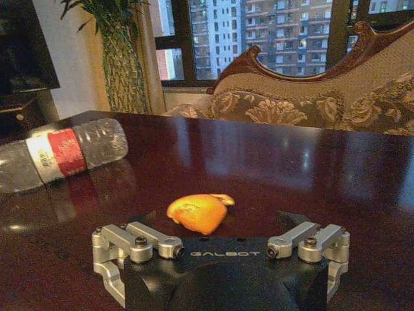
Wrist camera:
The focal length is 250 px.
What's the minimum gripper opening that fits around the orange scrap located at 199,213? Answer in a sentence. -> To fit around the orange scrap located at 199,213, the fingers should spread 43 mm.
